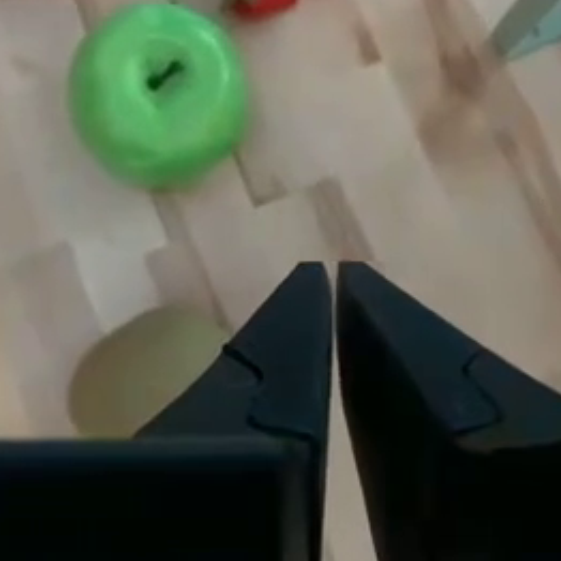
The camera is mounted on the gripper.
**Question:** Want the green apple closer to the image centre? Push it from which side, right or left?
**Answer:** Left

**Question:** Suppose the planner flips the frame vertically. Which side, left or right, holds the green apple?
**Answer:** Left

